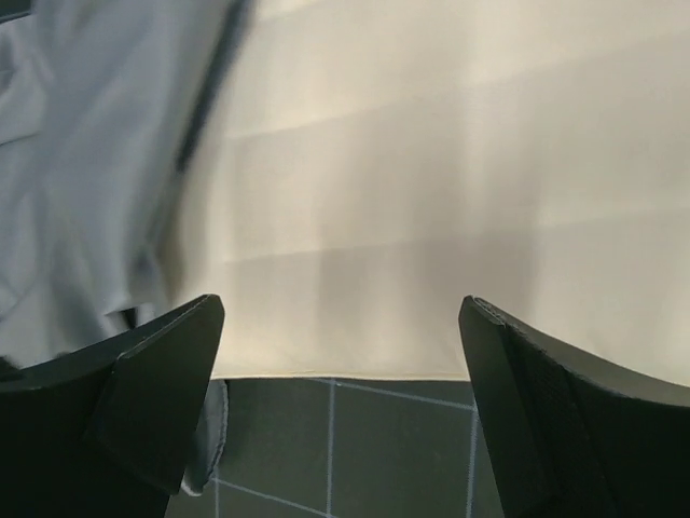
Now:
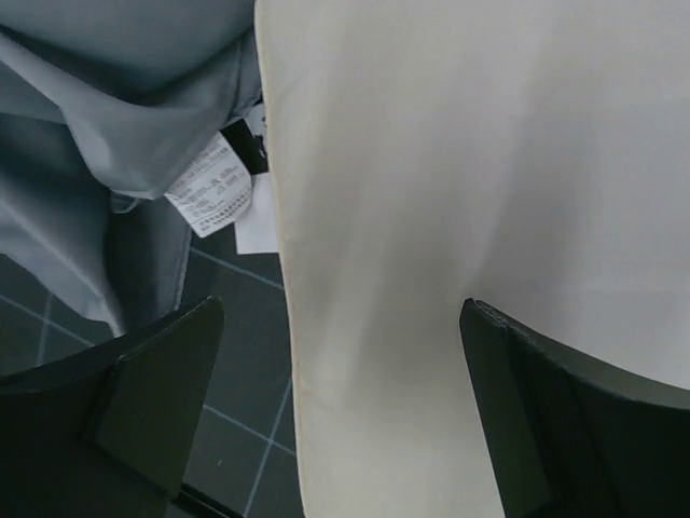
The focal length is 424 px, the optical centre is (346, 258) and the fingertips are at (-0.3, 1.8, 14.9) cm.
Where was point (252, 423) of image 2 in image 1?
[309, 502]
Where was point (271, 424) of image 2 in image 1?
[324, 500]
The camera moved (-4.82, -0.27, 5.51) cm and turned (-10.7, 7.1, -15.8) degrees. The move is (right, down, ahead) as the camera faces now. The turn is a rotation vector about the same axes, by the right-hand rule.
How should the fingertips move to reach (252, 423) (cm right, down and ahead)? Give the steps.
Match in image 1: (309, 502)
Lens distortion: small
With the camera's turn undone = (309, 502) rotated by (10.7, -7.1, 15.8) degrees = (209, 387)
Disparity in x = 209 - 252 = -43 px
Pixels from centre = 209 - 346 = -137 px
Depth = (focal length * move right - pixels from centre * move ahead) / disparity = (424 * (-4.82) - (-137) * 5.51) / (-43) = (-2043.68 - (-754.87)) / (-43) = -1288.81 / (-43) = 30.0 cm
Right of the camera = (x - centre x) * depth / focal length = (252 - 346) * 30.0 / 424 = -6.7 cm
Down from the camera = (y - centre y) * depth / focal length = (423 - 258) * 30.0 / 424 = 11.7 cm
From the fingertips = (right, down, depth) - fingertips = (-6.7, 11.7, 30.0) - (-0.3, 1.8, 14.9) = (-6.4, 9.9, 15.1) cm
If I closed now, would that point be between the fingertips? no
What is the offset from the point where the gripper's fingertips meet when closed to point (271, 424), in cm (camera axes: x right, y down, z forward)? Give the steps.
Match in image 1: (324, 500)
Lens distortion: small
With the camera's turn undone = (324, 500) rotated by (10.7, -7.1, 15.8) degrees = (224, 388)
Disparity in x = 224 - 271 = -47 px
Pixels from centre = 224 - 346 = -122 px
Depth = (focal length * move right - pixels from centre * move ahead) / disparity = (424 * (-4.82) - (-122) * 5.51) / (-47) = (-2043.68 - (-672.22)) / (-47) = -1371.46 / (-47) = 29.2 cm
Right of the camera = (x - centre x) * depth / focal length = (271 - 346) * 29.2 / 424 = -5.2 cm
Down from the camera = (y - centre y) * depth / focal length = (424 - 258) * 29.2 / 424 = 11.4 cm
From the fingertips = (right, down, depth) - fingertips = (-5.2, 11.4, 29.2) - (-0.3, 1.8, 14.9) = (-4.9, 9.6, 14.3) cm
If I closed now, would that point be between the fingertips? no
